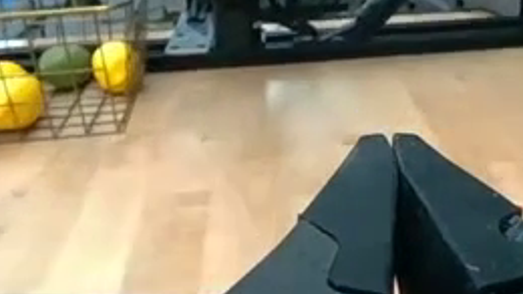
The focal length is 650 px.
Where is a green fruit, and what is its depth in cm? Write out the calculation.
Pixel: (65, 73)
Endpoints: (37, 67), (89, 67)
Size in the image = 89 − 37 = 52 px
Physical size ≈ 5.3 cm
Depth = focal length × physical size / size in the image = 650 × 5.3 / 52 = 66.2 cm
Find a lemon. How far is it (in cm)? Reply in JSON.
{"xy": [1, 89], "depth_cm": 59.4}
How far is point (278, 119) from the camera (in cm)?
61.7
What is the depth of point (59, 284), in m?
0.389
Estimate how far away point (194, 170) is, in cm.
52.5
